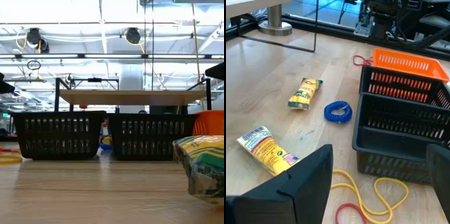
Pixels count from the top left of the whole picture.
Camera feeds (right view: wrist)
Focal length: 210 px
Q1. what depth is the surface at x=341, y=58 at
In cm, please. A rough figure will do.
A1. 54

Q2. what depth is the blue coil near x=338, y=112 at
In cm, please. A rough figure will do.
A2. 35

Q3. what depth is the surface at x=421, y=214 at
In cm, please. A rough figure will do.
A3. 21

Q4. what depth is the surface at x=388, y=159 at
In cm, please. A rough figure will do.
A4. 21

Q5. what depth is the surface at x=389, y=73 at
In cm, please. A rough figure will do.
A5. 38

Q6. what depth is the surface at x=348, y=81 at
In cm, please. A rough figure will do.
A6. 44

